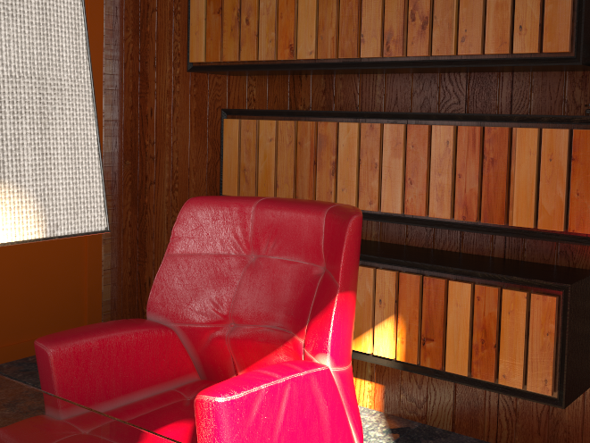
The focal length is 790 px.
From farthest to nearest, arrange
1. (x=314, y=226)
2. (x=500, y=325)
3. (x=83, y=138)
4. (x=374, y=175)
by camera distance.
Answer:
(x=374, y=175), (x=500, y=325), (x=314, y=226), (x=83, y=138)

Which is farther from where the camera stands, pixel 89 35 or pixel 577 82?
pixel 89 35

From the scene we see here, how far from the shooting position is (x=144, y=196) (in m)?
3.99

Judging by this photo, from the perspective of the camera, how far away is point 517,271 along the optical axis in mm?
2621

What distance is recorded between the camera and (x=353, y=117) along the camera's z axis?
112 inches

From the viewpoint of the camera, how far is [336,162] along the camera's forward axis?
290cm

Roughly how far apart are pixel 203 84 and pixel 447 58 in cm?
142

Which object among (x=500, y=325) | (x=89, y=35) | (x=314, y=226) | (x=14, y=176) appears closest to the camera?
(x=14, y=176)

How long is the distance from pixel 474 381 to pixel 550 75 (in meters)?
1.07

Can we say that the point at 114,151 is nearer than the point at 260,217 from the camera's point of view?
No

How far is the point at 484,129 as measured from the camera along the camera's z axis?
2.55 metres

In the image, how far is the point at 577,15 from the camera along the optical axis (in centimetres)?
234

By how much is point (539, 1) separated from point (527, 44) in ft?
0.43

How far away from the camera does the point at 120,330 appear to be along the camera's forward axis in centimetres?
196

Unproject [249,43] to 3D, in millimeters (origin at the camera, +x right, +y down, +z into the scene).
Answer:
(-179, -699, 3076)

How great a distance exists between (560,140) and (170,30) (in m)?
2.09

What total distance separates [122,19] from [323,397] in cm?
280

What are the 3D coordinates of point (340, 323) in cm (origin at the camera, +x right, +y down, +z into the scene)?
(10, 23, 180)

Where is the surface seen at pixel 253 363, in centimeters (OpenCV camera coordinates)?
(-11, 38, 217)

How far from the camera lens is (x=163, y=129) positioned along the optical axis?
386 centimetres

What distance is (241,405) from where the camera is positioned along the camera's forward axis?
60.0 inches

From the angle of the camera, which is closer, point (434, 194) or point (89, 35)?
point (434, 194)

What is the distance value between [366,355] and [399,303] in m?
0.27
